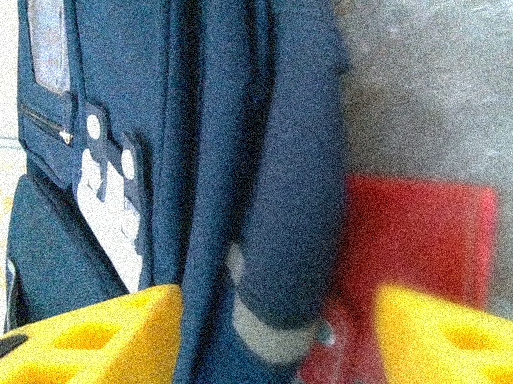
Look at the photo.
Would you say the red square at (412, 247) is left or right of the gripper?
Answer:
Right
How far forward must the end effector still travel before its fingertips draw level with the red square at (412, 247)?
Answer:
1.6 centimetres
